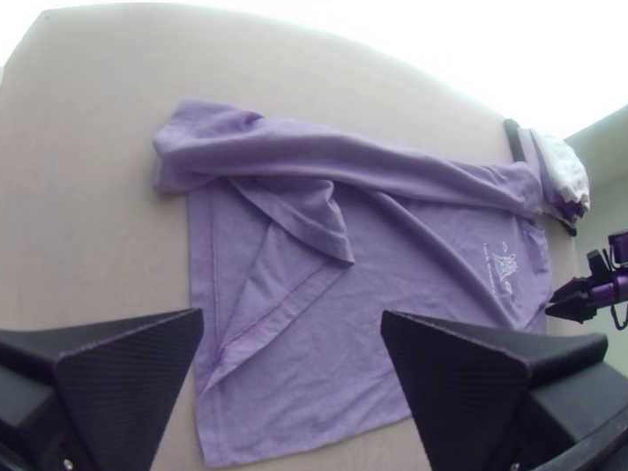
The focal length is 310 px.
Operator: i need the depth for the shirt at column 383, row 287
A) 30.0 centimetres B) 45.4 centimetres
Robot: A) 30.0 centimetres
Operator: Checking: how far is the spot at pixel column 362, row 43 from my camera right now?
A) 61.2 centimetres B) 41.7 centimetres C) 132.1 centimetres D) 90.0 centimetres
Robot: B) 41.7 centimetres
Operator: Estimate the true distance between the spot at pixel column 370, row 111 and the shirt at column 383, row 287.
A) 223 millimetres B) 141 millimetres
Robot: A) 223 millimetres
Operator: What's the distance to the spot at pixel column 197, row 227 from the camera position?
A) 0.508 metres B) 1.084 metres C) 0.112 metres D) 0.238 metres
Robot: D) 0.238 metres
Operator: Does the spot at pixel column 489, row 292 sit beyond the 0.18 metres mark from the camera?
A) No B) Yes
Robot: B) Yes
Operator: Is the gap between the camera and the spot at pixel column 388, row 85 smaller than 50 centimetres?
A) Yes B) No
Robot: A) Yes
